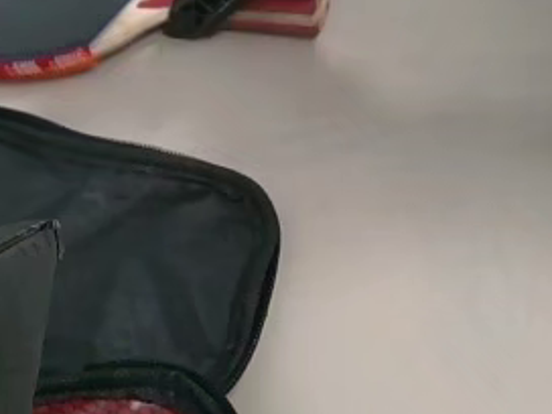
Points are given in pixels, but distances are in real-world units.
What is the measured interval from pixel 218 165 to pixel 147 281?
0.228ft

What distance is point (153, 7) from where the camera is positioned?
417 mm

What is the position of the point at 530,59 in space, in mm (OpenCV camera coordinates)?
(116, -67, 365)

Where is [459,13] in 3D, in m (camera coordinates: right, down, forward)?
(0.091, -0.097, 0.397)

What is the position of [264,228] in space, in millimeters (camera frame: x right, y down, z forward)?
(-4, 8, 298)

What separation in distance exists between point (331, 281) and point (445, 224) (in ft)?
0.163

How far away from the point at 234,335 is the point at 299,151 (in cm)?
10.0

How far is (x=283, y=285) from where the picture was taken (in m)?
0.283

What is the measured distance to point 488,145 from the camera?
32.6 centimetres

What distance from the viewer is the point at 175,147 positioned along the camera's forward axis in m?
0.345

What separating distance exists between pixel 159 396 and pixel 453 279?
108 millimetres

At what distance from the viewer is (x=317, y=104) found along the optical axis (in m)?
0.356

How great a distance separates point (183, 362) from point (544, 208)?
14.4 cm

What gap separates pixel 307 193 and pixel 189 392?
106 millimetres

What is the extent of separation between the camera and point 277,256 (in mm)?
290

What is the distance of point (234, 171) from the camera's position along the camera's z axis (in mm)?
322

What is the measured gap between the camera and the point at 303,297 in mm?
279

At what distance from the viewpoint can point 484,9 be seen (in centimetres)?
39.6
